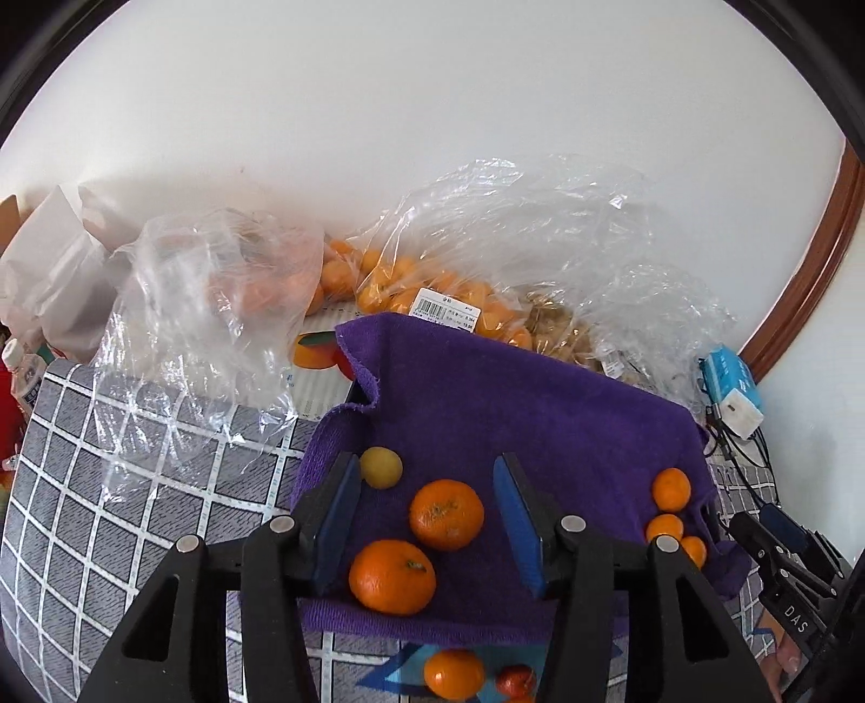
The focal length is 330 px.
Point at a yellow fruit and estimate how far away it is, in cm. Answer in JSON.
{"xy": [381, 468], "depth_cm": 18.3}
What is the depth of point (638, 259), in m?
0.298
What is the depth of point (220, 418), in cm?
18.7
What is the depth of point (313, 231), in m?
0.269
